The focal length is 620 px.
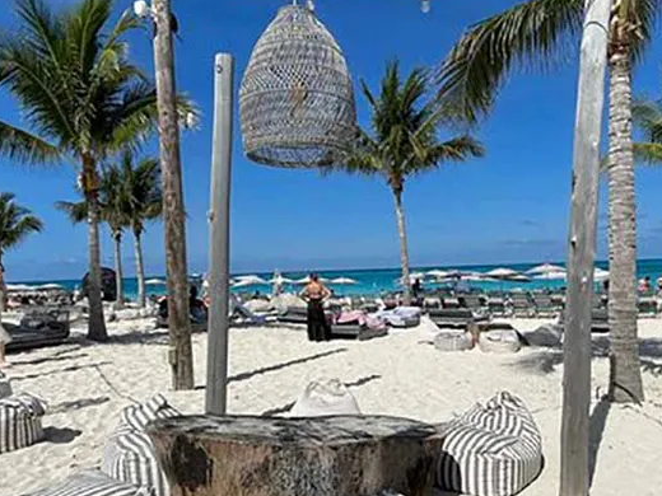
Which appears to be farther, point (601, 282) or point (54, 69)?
point (601, 282)

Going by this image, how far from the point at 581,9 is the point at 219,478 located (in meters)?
6.43

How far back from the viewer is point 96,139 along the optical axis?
13016 millimetres

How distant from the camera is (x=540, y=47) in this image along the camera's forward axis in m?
7.42

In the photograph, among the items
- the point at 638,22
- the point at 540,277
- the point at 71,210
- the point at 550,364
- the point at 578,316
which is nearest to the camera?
the point at 578,316

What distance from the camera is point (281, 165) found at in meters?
4.63

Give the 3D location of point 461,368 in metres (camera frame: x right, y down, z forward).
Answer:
(1.86, 1.70, 8.66)

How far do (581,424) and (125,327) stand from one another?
49.7ft

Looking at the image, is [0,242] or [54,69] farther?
[0,242]

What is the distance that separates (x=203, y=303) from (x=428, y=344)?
9547 millimetres

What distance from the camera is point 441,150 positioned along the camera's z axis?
65.1ft

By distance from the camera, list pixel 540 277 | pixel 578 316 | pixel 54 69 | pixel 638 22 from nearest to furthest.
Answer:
pixel 578 316 < pixel 638 22 < pixel 54 69 < pixel 540 277

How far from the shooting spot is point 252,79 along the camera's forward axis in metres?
3.97

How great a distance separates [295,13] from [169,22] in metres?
4.34

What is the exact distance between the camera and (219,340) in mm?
5448

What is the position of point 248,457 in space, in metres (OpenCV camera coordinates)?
(-0.41, 1.06, 3.20)

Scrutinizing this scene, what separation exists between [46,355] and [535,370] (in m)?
7.94

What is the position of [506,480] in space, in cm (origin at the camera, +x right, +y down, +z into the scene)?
(108, 143, 374)

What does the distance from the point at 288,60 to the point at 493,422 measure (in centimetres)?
284

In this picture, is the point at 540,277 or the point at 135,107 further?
the point at 540,277

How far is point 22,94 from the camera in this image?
12.7 metres

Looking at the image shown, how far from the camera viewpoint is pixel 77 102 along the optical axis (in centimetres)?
1260

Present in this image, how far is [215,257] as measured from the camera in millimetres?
5279
